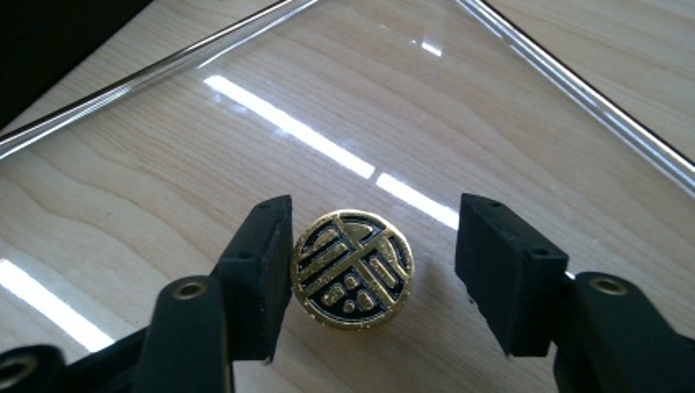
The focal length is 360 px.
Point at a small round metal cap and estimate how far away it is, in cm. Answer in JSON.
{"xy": [353, 267], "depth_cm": 8.7}
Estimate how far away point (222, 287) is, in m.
0.065
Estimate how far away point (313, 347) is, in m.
0.113
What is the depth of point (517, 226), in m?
0.079
